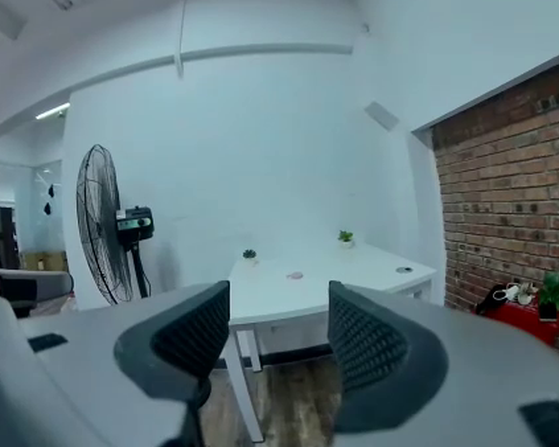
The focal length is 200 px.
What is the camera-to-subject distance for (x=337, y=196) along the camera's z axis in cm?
115.9

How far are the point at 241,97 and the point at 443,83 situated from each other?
1.127 metres

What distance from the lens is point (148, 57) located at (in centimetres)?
88.4

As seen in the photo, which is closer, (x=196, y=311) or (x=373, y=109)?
(x=196, y=311)

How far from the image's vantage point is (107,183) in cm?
68.9

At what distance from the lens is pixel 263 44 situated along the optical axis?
3.120ft

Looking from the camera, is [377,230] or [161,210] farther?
[377,230]

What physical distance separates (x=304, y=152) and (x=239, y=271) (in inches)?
29.33

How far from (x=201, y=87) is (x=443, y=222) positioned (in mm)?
1742

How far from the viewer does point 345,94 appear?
110.0 centimetres

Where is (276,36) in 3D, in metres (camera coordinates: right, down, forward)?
(-0.020, -1.200, 0.950)

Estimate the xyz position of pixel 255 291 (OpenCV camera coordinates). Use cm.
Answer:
(-8.7, 25.2, 73.5)

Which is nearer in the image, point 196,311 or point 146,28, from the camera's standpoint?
point 196,311

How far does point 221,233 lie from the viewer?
1.110m

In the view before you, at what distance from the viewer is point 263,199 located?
1115 millimetres

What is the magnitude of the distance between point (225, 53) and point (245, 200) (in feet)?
3.177

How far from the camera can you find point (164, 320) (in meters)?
0.071

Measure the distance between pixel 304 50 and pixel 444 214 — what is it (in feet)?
4.641

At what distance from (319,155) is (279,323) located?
91.5 cm

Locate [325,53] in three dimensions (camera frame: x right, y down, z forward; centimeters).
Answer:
(32.7, -116.0, 105.4)

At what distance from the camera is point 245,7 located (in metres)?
0.896
